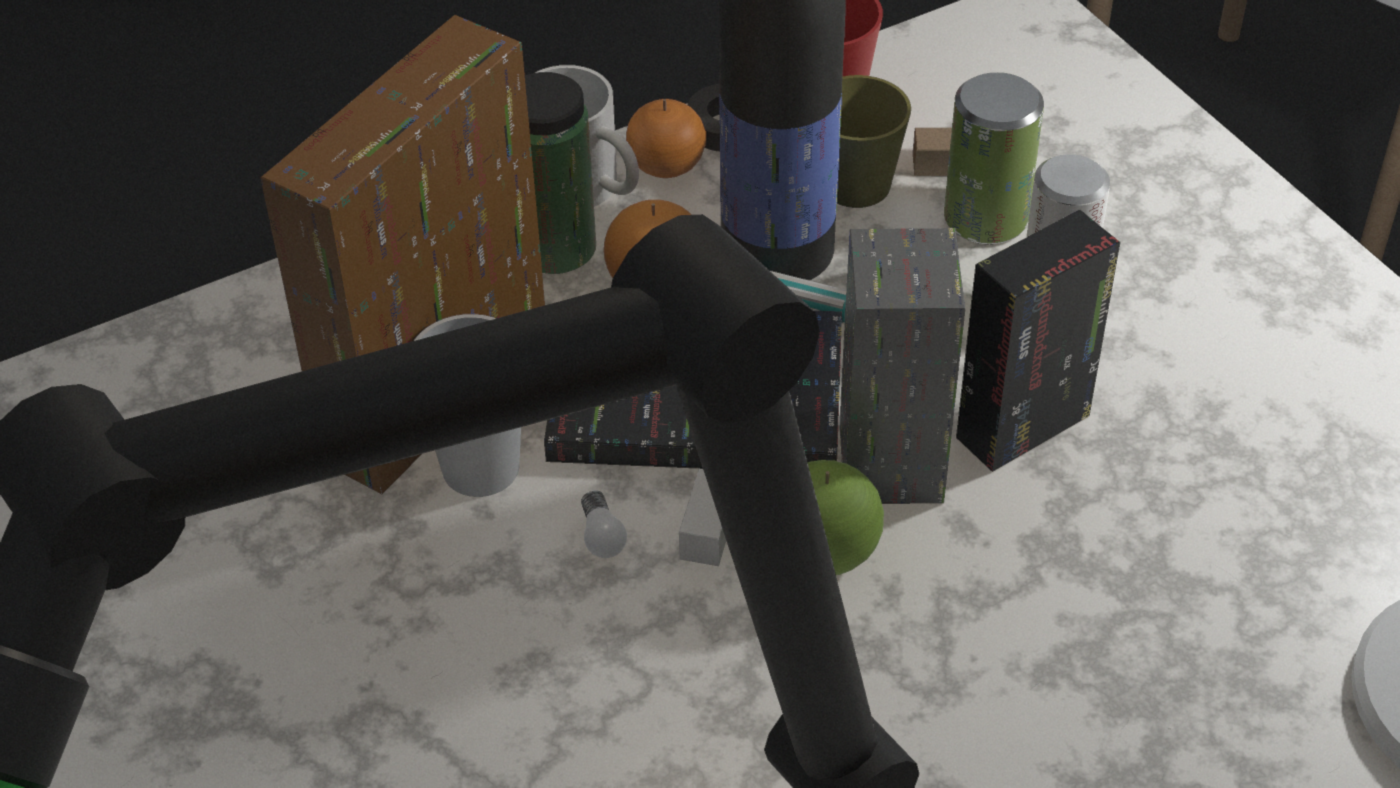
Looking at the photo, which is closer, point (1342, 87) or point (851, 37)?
point (851, 37)

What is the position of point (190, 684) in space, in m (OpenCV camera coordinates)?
(-0.329, 0.187, 1.391)

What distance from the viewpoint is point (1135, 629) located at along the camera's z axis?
1412 mm

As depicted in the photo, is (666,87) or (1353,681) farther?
(666,87)

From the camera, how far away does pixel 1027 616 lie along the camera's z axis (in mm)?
1420

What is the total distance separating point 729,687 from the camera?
1.384m

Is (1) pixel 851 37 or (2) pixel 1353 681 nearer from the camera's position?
(2) pixel 1353 681

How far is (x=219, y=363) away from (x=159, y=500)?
2.495 feet

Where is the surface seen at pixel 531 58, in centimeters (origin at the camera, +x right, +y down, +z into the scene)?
(-22.2, -44.3, 284.7)

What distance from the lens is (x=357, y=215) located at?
133.2cm

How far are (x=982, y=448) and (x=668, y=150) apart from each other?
1.197 ft

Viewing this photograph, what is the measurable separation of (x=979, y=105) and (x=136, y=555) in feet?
2.930

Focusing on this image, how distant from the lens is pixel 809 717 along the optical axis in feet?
3.538

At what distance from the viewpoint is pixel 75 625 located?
840 mm

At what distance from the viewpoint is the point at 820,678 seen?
1046 mm

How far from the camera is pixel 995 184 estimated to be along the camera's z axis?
161.5 cm

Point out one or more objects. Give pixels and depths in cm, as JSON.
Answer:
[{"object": "box", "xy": [1035, 338], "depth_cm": 142.8}]

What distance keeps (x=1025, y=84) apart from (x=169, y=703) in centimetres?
75.7
